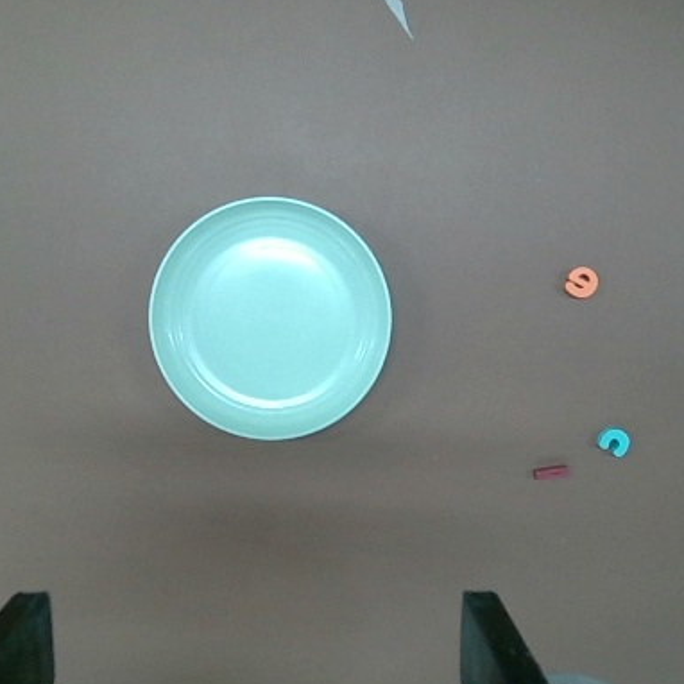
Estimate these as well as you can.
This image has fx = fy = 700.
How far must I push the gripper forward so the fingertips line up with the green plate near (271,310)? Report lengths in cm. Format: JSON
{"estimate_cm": 42.2}
